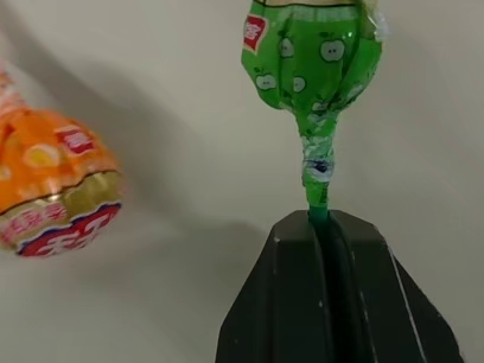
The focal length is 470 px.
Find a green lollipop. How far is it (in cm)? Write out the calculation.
Position in the image: (311, 42)
Edge pixels: (241, 59), (354, 100)
Apparent size = √((354 − 241)² + (100 − 59)²) = 120 px
Actual size ≈ 2.3 cm
Depth = focal length × actual size / apparent size = 470 × 2.3 / 120 = 9.0 cm
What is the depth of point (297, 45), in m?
0.084
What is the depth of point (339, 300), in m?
0.072
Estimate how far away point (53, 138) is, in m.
0.093
